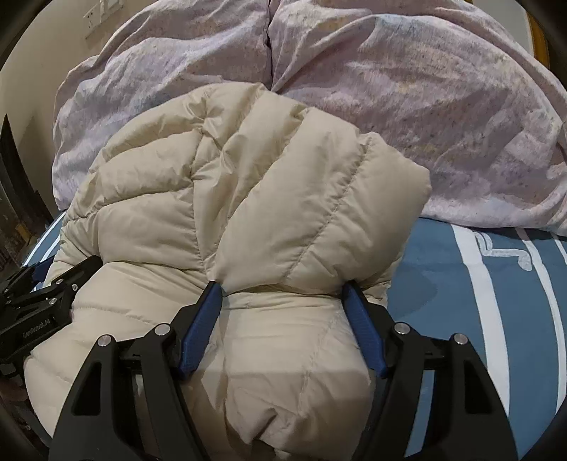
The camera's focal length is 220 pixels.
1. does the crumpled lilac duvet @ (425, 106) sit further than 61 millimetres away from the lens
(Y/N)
Y.
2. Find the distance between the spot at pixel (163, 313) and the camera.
95 millimetres.
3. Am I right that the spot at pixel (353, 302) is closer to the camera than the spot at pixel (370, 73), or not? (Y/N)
Y.
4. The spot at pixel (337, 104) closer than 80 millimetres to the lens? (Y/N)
N.
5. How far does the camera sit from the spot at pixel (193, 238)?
113 millimetres.
